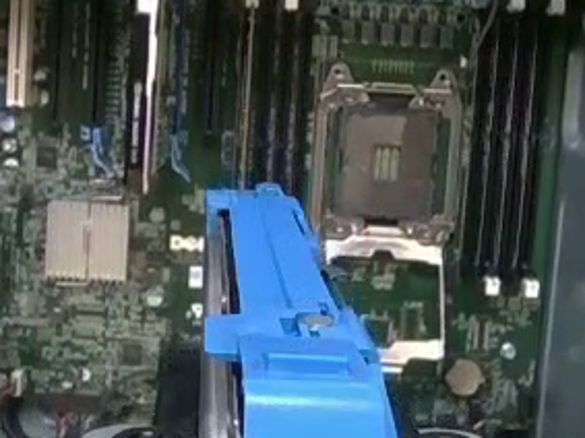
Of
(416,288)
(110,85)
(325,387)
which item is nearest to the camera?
(325,387)

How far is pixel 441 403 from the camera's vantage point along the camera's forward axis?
0.480 m

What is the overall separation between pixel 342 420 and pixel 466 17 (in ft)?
1.209

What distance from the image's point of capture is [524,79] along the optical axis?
44.9 centimetres

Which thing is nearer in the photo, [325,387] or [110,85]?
[325,387]

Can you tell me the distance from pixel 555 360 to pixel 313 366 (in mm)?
378

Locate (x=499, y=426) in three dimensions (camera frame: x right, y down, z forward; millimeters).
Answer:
(115, 116, 487)

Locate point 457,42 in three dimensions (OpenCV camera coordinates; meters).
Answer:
(0.088, -0.095, 0.443)

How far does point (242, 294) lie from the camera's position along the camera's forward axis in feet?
0.504

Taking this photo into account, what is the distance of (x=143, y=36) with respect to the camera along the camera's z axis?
14.24 inches

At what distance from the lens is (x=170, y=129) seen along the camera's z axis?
43.1cm

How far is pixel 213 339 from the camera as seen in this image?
0.133 metres

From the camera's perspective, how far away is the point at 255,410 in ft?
0.356

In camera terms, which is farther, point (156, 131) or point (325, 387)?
point (156, 131)

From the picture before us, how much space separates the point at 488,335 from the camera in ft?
1.560

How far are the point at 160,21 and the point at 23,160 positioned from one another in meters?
0.128

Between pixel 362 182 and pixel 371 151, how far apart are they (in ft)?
0.057

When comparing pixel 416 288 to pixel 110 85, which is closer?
pixel 110 85

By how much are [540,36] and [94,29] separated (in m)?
0.238

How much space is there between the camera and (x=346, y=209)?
45.1 cm

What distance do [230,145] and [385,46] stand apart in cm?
9.8

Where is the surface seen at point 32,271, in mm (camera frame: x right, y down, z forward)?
(-145, 29, 446)

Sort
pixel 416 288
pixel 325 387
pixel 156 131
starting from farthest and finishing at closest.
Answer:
pixel 416 288, pixel 156 131, pixel 325 387
